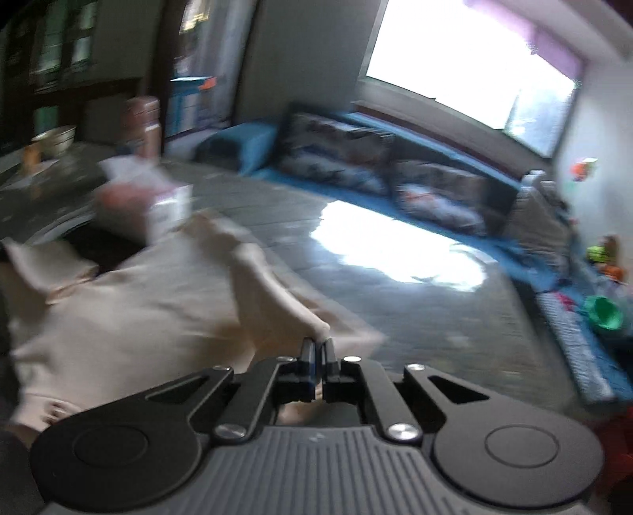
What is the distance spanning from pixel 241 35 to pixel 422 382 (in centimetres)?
475.4

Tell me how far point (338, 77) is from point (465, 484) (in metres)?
2.057

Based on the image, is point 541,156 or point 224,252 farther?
point 541,156

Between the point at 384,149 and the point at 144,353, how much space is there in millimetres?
1747

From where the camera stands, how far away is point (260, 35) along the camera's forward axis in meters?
1.464

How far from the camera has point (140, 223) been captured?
31.2 centimetres

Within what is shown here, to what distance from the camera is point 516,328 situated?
0.381 m

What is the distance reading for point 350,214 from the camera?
0.531 meters

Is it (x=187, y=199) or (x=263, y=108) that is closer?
(x=187, y=199)

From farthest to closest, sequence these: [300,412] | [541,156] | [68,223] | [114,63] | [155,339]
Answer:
[541,156], [114,63], [68,223], [155,339], [300,412]

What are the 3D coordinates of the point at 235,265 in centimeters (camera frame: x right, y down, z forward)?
(-5.6, -0.6, 19.9)

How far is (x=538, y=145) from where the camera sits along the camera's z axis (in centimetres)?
212.2

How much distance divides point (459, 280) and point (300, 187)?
43.38 inches

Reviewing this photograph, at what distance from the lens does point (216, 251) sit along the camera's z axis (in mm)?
353

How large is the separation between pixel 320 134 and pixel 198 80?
218.1 cm

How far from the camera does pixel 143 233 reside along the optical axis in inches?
12.60

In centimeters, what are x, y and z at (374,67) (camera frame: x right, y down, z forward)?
(51.6, -182.1, 209.5)

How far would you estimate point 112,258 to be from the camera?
11.78 inches

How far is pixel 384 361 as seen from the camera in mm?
283

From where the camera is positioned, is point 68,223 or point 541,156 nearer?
point 68,223

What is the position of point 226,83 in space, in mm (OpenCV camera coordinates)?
(-1301, -2762, 3464)

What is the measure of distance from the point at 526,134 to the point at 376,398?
10.569 feet

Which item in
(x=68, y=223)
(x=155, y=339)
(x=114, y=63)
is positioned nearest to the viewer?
(x=155, y=339)
